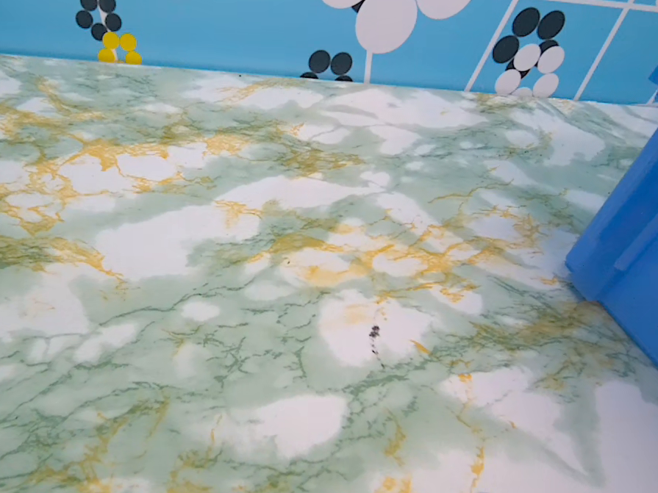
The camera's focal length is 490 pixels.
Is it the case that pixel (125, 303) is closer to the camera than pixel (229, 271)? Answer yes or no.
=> Yes
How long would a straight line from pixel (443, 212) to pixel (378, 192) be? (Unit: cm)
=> 4.1
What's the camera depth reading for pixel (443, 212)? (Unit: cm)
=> 34.1
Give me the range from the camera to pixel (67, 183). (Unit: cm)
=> 26.0
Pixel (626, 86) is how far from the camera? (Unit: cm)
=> 60.5
